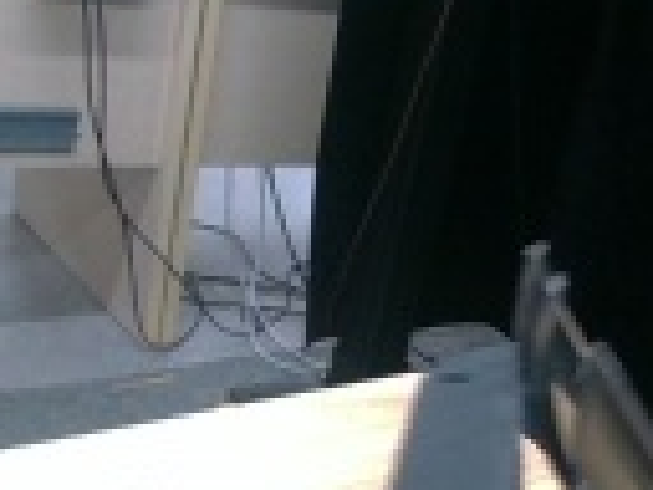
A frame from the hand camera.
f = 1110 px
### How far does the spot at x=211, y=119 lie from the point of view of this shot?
approximately 1.748 meters

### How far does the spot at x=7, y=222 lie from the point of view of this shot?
approximately 2.210 meters

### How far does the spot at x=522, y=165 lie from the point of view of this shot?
approximately 1.590 meters

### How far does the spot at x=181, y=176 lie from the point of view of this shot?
approximately 1.753 meters

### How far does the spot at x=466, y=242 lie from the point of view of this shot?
approximately 1.628 meters

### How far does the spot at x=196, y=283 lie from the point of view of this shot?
approximately 1.983 meters

